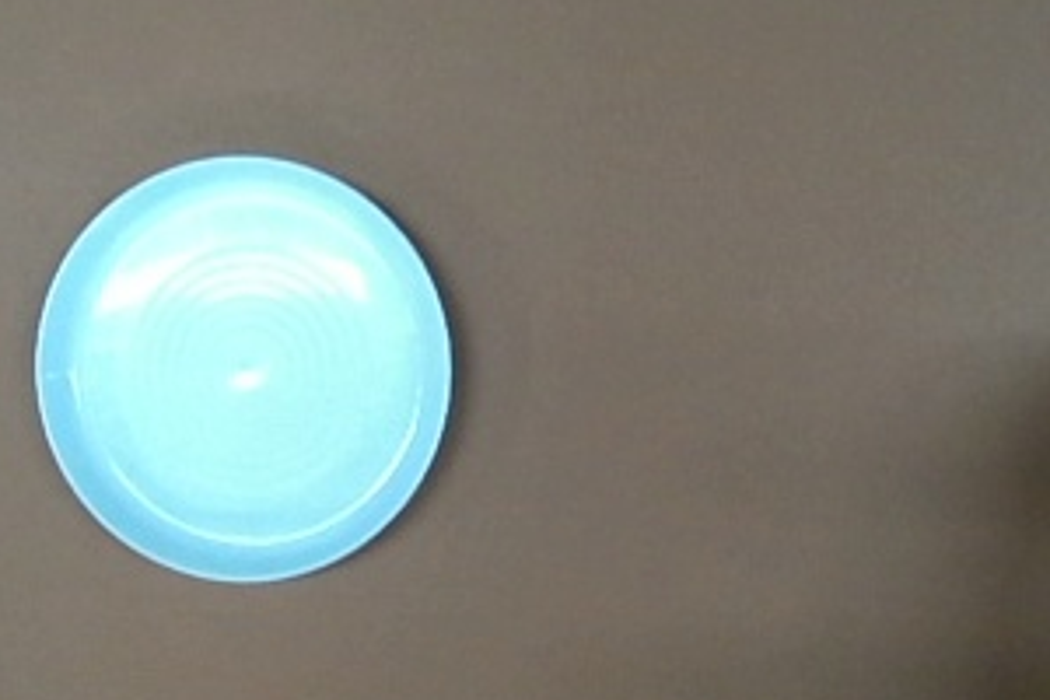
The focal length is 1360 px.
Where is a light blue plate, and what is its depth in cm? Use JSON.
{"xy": [246, 337], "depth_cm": 60.2}
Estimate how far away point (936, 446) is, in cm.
57.9
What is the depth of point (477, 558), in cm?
60.6
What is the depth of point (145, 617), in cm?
62.6
